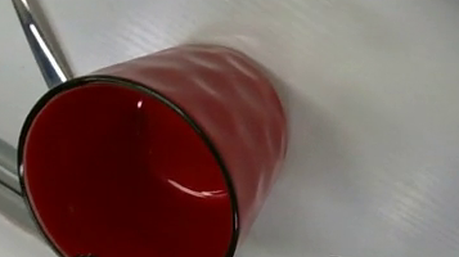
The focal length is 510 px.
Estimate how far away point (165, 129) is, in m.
0.250
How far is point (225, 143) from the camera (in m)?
0.163
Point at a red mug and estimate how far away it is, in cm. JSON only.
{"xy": [149, 156], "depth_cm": 25.7}
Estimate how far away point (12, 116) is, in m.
0.288
